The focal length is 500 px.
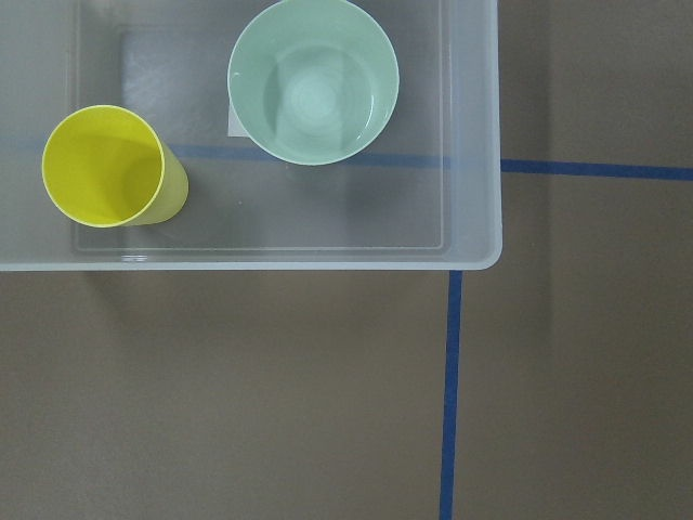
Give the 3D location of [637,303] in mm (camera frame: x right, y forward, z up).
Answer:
(225, 390, -32)

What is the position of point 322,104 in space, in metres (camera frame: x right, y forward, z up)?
(-0.019, 0.393, 0.124)

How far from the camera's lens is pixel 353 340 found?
390 millimetres

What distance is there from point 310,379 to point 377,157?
180 mm

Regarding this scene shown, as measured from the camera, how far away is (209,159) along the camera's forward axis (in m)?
0.394

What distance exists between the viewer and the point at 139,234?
0.392 metres

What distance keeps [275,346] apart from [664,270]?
307 mm

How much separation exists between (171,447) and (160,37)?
32.1 cm

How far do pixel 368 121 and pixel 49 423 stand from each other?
0.341 m

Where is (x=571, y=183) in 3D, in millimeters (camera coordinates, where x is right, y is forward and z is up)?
(174, 391, 62)

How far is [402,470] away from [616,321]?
20.2 centimetres

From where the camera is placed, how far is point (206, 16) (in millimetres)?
396

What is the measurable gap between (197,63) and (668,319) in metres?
0.418

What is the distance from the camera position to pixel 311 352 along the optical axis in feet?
1.280

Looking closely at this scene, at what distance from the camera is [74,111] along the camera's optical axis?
1.289 ft

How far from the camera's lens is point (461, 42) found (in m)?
0.362

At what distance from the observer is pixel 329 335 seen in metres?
0.390

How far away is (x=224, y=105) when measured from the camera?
0.394 meters
